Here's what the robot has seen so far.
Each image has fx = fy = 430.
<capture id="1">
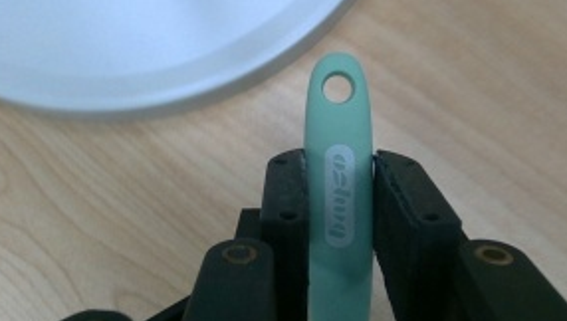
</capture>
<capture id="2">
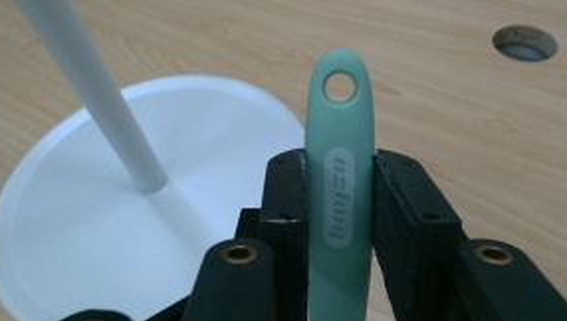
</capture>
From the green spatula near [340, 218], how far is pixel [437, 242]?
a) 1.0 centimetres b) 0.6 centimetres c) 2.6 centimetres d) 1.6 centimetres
c
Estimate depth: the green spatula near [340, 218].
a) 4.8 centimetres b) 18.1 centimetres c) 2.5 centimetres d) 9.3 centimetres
d
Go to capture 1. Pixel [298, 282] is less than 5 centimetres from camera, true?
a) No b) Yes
a
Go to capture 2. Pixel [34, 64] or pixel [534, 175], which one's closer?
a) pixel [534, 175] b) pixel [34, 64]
a
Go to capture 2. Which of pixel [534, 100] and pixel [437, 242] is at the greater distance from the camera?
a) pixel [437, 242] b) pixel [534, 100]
b
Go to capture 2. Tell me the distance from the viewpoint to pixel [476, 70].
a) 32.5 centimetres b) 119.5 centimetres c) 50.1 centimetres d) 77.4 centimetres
a
